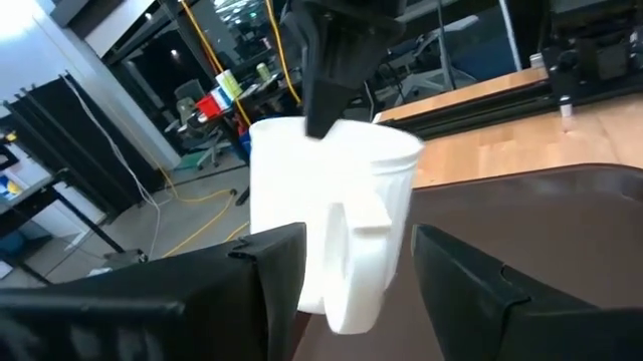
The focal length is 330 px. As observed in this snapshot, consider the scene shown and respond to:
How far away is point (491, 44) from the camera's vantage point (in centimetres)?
160.6

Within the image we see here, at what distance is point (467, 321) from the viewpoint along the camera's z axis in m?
0.072

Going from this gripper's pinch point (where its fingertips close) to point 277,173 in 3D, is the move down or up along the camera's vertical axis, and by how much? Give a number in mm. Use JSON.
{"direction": "up", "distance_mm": 23}

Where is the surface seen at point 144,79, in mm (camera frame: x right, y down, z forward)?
(-2405, -1389, 4305)

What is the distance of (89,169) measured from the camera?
3.975 meters

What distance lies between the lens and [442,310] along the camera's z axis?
0.084 meters

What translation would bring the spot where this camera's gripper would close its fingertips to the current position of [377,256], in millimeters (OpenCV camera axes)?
(9, 7, 6)

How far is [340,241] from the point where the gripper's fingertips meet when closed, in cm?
2.3

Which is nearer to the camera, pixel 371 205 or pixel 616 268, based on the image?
pixel 371 205

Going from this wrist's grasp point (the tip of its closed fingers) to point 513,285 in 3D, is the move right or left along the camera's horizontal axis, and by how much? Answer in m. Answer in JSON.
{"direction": "right", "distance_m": 0.028}

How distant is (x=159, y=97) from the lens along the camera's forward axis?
4407 millimetres

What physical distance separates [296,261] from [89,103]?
5.030 meters

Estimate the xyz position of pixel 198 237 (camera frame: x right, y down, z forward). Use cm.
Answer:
(-107.4, 45.8, 276.7)

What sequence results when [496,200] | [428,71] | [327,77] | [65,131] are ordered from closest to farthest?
[327,77] < [496,200] < [428,71] < [65,131]

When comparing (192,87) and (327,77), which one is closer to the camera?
(327,77)

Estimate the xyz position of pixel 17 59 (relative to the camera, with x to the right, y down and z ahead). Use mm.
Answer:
(-3430, -1388, 3606)

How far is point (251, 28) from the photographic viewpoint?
11.703ft

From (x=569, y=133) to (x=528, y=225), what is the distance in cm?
17.1

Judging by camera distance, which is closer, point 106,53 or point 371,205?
point 371,205

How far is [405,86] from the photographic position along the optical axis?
2.655m

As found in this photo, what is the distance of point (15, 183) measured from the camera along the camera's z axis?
9.336 ft

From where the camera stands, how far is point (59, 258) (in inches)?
139.16

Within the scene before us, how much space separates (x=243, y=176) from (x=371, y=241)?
3.420m

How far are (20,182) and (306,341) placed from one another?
3779mm

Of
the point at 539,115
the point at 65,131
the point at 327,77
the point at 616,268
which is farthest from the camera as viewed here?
the point at 65,131

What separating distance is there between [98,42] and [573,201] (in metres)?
5.204

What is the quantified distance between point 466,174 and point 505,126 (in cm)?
12.0
